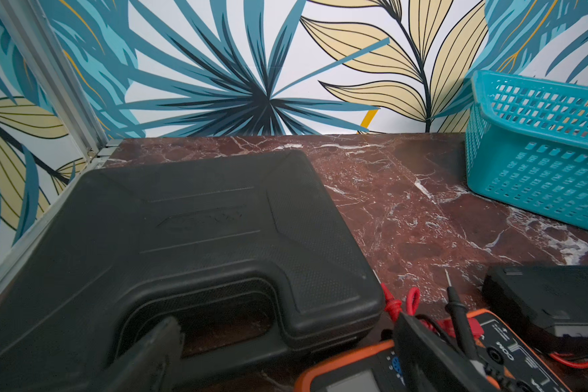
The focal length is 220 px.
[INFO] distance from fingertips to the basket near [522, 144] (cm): 32.3
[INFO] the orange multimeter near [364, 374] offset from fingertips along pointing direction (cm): 1.1
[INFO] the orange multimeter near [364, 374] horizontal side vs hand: right
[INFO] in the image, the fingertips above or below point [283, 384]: above
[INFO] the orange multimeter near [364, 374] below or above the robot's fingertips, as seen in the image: below
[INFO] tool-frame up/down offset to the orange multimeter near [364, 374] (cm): 5.8 down
